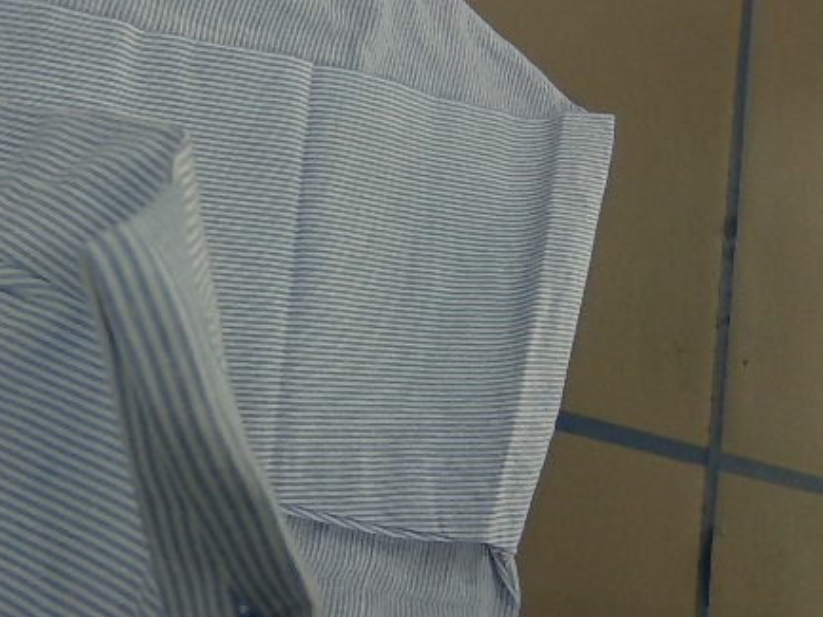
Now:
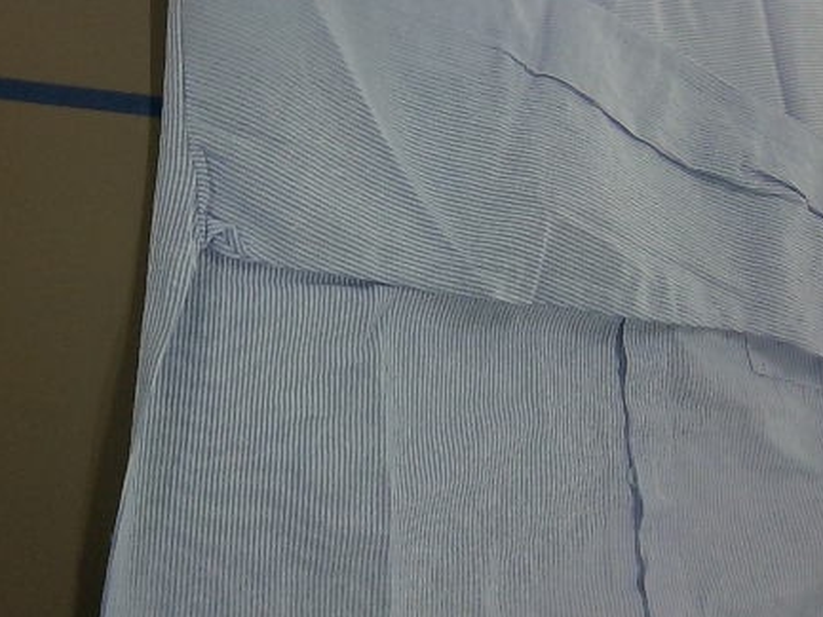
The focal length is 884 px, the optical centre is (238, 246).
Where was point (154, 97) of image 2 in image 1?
out of view
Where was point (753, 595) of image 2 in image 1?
out of view
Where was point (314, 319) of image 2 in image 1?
out of view
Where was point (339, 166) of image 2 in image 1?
out of view
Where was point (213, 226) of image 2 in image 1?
out of view
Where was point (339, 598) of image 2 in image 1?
out of view
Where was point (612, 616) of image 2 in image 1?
out of view
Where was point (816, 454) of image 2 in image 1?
out of view
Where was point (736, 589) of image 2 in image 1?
out of view
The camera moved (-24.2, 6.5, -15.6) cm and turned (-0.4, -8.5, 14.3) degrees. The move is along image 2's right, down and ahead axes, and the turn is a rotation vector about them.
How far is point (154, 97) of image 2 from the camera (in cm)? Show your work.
Same point in image 1: out of view, so can't triangulate
Depth by eye ≈ 39.4 cm
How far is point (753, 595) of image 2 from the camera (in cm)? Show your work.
Same point in image 1: out of view, so can't triangulate
Depth by eye ≈ 44.1 cm
